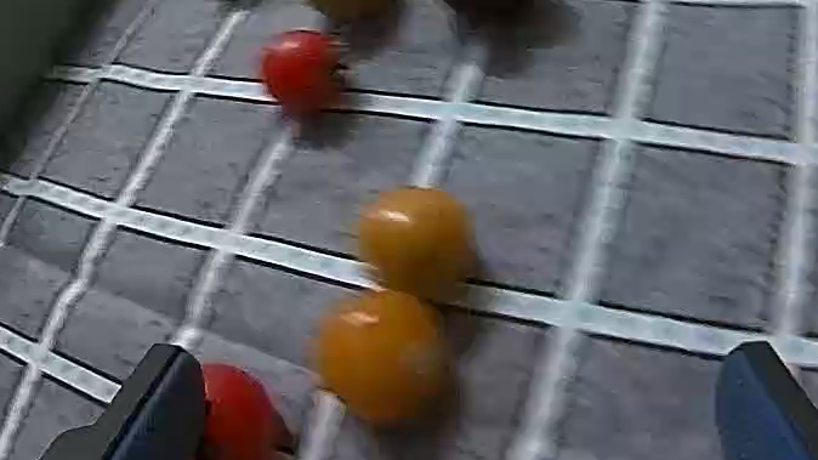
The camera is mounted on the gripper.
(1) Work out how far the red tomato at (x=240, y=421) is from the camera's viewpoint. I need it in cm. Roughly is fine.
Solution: 12 centimetres.
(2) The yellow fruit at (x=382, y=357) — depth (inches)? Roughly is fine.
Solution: 5 inches.
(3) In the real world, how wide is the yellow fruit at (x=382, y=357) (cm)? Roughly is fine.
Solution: 2 centimetres.
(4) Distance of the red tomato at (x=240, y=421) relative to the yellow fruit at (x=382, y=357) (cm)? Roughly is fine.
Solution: 3 centimetres.
